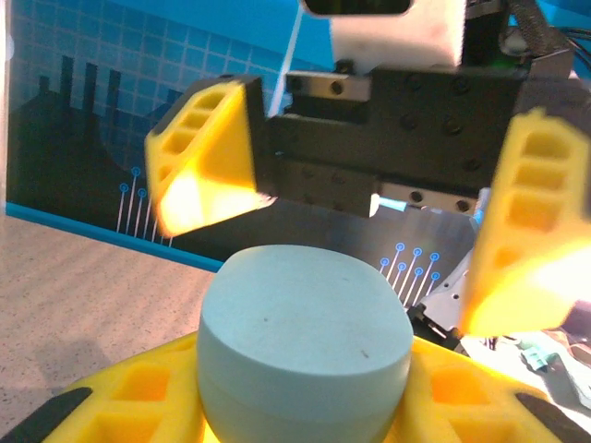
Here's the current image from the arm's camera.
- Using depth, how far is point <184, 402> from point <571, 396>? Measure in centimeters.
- 77.9 centimeters
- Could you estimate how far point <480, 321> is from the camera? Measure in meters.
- 0.079 meters
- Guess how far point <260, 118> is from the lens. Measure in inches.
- 6.2 inches
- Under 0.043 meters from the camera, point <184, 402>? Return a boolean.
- False
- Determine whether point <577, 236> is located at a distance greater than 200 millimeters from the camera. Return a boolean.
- False
